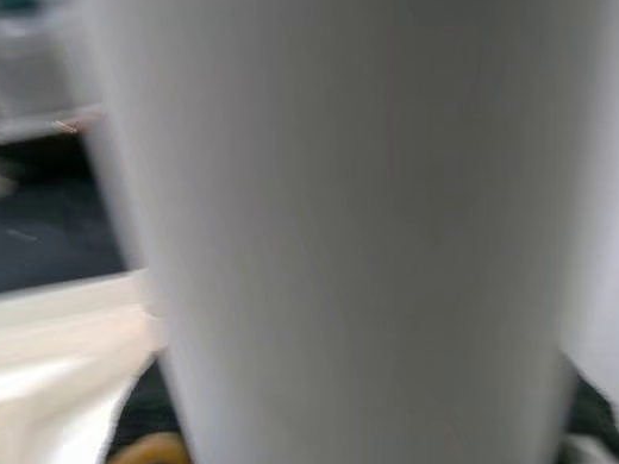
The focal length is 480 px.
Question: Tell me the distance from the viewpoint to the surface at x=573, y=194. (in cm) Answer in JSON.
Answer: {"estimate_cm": 7.5}

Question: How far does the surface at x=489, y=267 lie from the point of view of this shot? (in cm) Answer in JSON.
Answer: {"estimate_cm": 5.2}

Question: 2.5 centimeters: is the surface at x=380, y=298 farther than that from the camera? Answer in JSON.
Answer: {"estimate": true}

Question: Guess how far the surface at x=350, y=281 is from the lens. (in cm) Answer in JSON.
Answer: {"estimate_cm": 5.0}

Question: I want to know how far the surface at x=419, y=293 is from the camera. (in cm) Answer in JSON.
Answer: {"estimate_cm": 5.1}

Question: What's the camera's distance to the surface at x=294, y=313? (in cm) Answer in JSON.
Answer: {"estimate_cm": 5.2}

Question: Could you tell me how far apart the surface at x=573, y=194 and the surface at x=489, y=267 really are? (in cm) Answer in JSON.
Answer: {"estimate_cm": 3.2}

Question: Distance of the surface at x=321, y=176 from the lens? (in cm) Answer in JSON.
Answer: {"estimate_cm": 4.6}

